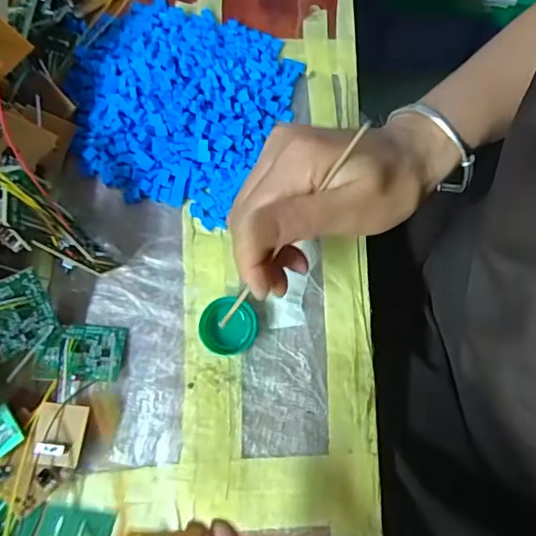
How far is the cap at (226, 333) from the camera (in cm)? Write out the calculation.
Opposite edges: (198, 326), (258, 326)
Real span ≈ 3.5 cm
Span in the image = 258 - 198 = 60 px
Focal length ≈ 520 px
Distance from the camera = focal length * real span / span in the image = 520 * 3.5 / 60 = 30.3 cm
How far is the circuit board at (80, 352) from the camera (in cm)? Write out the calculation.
Opposite edges: (36, 351), (126, 354)
Real span ≈ 5.0 cm
Span in the image = sqrt((126 - 36)^2 + (354 - 351)^2) = 90 px
Distance from the camera = focal length * real span / span in the image = 520 * 5.0 / 90 = 28.9 cm
